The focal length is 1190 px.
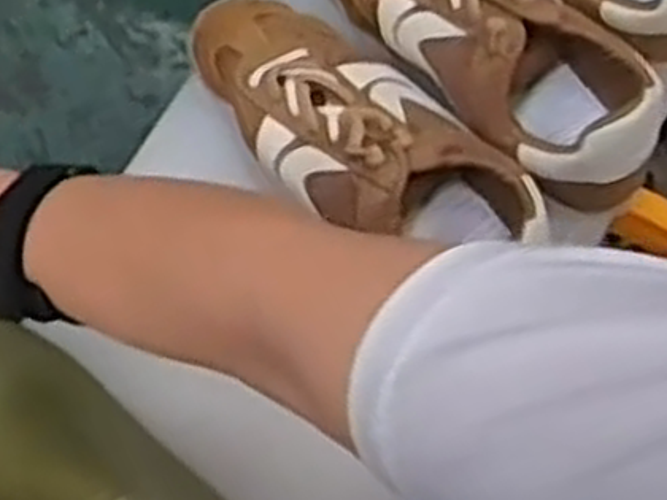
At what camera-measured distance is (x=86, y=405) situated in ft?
1.921

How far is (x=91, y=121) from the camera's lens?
0.713 m

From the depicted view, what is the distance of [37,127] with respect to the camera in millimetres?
708

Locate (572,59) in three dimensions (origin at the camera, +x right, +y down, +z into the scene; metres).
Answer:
(0.134, -0.108, 0.683)

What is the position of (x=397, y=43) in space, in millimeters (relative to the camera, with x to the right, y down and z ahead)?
(34, -112, 646)

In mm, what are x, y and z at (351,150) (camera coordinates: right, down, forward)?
(9, -51, 602)

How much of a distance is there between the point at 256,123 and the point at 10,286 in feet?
0.621

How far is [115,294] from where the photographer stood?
1.453 feet

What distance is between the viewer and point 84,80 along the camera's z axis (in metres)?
0.717

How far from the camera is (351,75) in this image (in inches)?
25.33

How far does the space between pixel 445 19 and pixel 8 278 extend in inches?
10.79

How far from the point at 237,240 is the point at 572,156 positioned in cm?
26.4

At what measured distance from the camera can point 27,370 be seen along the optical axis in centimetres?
58.3

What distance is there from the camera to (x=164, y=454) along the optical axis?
59.0 centimetres

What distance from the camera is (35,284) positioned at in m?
0.473
